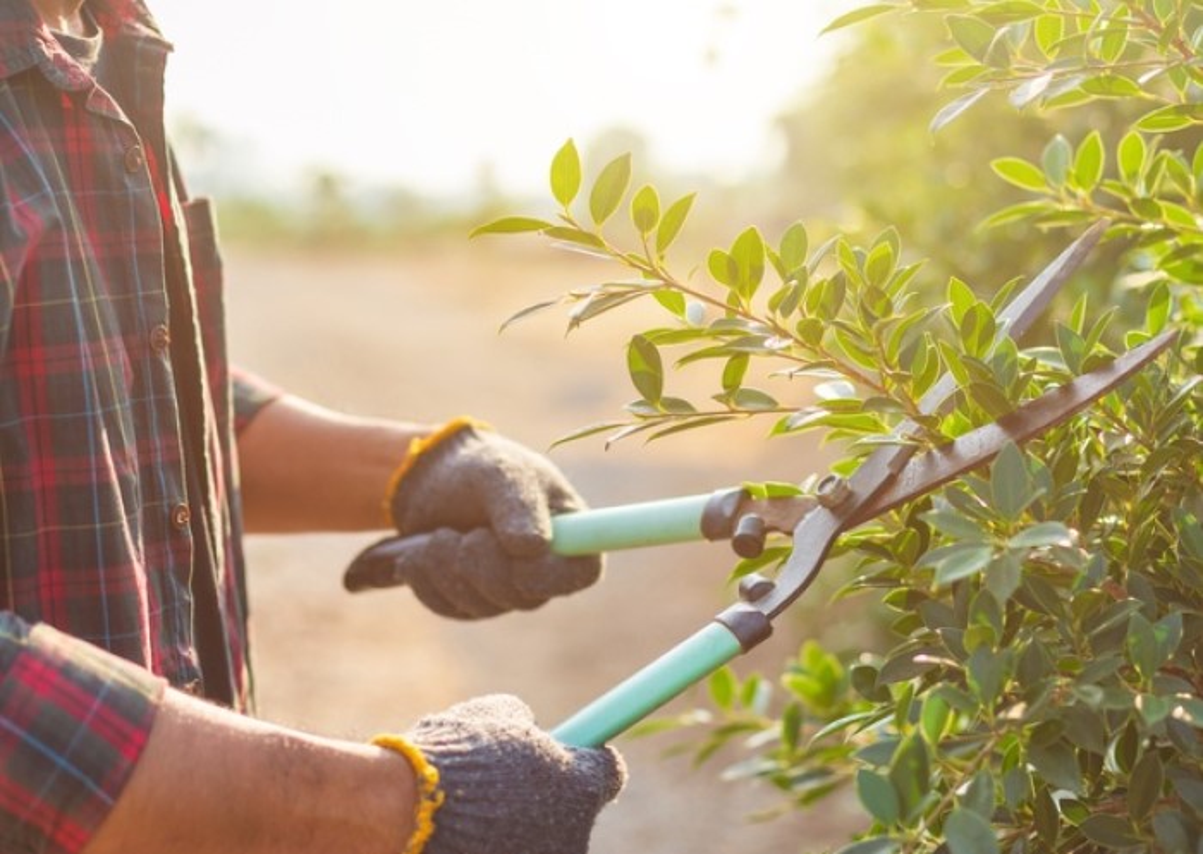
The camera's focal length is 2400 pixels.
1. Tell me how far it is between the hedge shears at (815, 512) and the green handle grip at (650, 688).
0.14 metres
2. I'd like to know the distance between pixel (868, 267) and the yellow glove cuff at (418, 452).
0.52 metres
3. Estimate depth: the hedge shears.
1.39 metres
